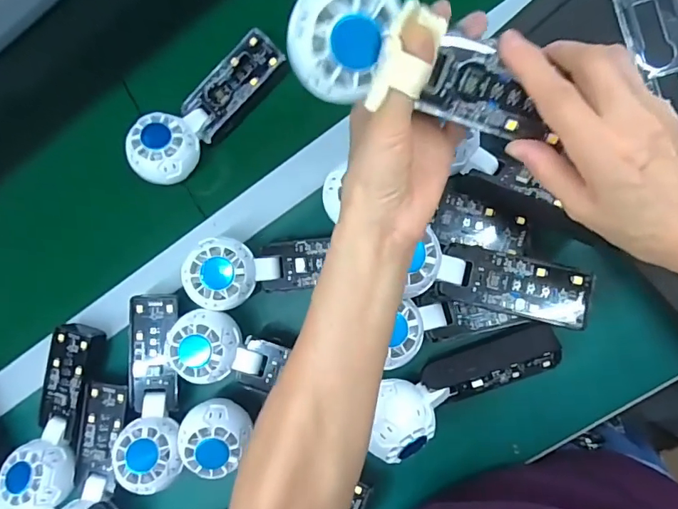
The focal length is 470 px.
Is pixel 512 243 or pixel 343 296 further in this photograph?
pixel 512 243

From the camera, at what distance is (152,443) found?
0.410 m

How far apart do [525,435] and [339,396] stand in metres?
0.229

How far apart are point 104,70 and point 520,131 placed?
75.5cm

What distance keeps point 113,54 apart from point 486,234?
708 mm

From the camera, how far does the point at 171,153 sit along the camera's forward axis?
0.415m

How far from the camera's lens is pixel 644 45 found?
14.73 inches

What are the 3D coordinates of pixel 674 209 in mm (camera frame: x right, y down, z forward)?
(163, -22, 231)

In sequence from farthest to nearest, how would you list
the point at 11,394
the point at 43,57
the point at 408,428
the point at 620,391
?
the point at 43,57 > the point at 11,394 > the point at 620,391 > the point at 408,428

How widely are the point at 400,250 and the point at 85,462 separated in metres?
0.385

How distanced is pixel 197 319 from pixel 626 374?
36.6cm

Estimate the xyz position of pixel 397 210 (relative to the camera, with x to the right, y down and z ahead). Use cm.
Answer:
(3.2, -2.4, 26.1)

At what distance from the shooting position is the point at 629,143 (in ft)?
0.732

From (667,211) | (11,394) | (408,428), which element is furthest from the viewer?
(11,394)

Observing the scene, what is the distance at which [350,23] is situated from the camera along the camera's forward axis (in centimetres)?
23.3

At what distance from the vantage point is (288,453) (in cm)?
25.6

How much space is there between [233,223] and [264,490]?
25.3cm

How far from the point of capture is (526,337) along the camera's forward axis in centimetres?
36.5

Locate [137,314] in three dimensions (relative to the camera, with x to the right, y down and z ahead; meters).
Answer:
(-0.185, 0.055, 0.432)

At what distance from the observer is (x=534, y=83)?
0.242 metres

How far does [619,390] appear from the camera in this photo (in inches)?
15.74

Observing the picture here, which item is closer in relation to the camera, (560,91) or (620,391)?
(560,91)

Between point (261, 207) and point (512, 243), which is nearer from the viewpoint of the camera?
point (512, 243)
